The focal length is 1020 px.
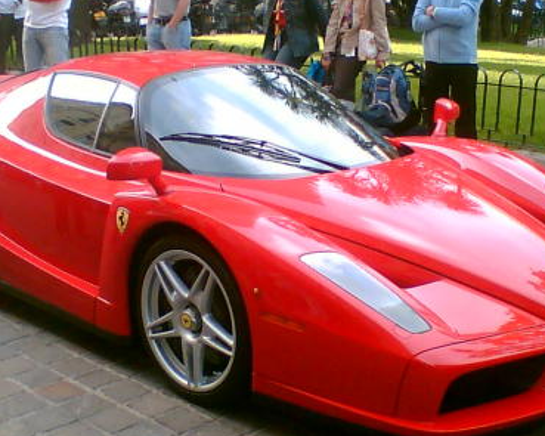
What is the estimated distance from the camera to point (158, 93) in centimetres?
453

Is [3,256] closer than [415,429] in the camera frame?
No

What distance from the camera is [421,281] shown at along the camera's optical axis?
3615 millimetres

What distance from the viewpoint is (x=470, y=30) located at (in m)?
7.60

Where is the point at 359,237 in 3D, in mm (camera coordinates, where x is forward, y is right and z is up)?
(3751, 321, -71)

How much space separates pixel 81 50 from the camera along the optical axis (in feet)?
42.2

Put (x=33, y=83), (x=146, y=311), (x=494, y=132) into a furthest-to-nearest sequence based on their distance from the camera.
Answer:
1. (x=494, y=132)
2. (x=33, y=83)
3. (x=146, y=311)

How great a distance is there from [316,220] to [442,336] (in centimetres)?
74

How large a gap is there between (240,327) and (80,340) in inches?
51.6

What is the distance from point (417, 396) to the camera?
10.8 ft

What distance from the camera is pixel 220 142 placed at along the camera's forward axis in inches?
170

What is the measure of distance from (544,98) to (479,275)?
21.4ft

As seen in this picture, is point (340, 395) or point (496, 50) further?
point (496, 50)

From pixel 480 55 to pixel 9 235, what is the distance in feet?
40.2

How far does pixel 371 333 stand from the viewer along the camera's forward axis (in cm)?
331

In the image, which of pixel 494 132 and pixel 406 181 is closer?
pixel 406 181

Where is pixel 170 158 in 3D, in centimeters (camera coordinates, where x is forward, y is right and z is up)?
(429, -43, 25)

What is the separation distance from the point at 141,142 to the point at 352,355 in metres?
1.55

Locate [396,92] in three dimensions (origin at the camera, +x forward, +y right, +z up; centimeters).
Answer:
(752, 92, 93)

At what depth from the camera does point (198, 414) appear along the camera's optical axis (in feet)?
12.9

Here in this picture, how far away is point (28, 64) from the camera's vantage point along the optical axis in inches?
380

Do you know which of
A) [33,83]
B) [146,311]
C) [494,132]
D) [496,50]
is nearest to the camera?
[146,311]

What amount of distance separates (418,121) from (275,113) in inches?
130
